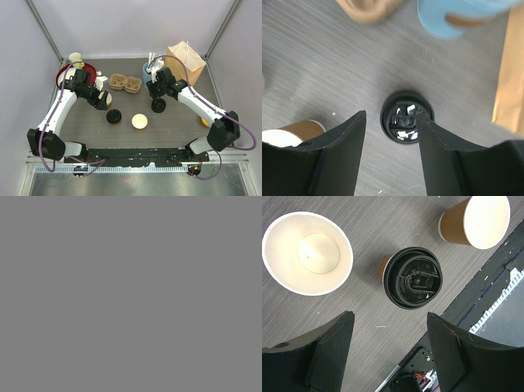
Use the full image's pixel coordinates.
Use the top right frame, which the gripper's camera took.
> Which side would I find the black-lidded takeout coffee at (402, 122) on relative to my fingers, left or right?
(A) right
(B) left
(A)
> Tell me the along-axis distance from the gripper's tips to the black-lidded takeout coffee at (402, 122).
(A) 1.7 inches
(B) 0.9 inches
(A)
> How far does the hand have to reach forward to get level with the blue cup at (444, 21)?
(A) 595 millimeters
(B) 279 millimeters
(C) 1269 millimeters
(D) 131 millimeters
(D)
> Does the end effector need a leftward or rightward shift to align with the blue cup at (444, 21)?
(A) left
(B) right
(B)
